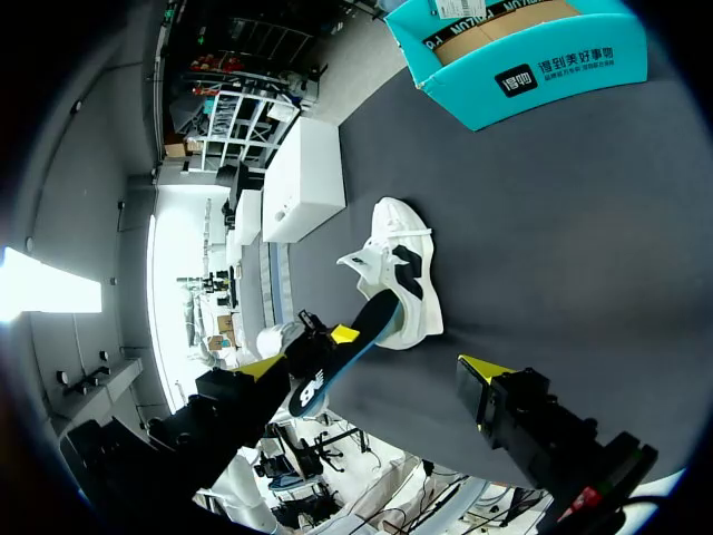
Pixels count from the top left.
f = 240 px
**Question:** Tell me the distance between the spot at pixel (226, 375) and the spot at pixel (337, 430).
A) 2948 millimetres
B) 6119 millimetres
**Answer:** A)

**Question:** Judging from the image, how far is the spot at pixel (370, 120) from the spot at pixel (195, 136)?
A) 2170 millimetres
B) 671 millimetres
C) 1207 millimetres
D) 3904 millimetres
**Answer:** D)

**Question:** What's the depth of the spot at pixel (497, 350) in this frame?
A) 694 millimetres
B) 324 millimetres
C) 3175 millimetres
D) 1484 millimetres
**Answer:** B)

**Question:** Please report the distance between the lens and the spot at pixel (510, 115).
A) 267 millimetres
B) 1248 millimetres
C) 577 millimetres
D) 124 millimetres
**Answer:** A)

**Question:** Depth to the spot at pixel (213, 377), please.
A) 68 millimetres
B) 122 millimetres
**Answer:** A)

